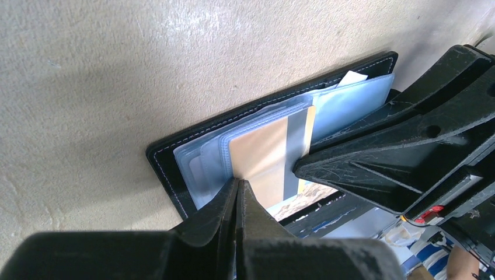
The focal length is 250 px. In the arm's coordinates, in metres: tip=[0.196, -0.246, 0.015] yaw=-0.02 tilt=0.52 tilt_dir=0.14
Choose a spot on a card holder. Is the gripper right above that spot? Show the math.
Card holder: pixel (375, 66)
Spot straight below the gripper: (228, 168)
Error right in the picture ≈ 0.102 m
Error up in the picture ≈ 0.048 m
Picture right, in the arm's axes = (cos(yaw), sin(yaw)) = (cos(-0.02), sin(-0.02)) = (1.000, -0.020)
Picture up, in the arm's axes = (-sin(yaw), cos(yaw)) = (0.020, 1.000)
Move = error right × picture right + error up × picture up = 0.102 × (1.000, -0.020) + 0.048 × (0.020, 1.000) = (0.103, 0.046) m
Goal = tip + move = (0.196, -0.246) + (0.103, 0.046) = (0.299, -0.200) m
Distance to move = √(0.103² + 0.046²) = 0.113 m
Lined up (within 0.02 m)? 0.113 ≥ 0.02, so no
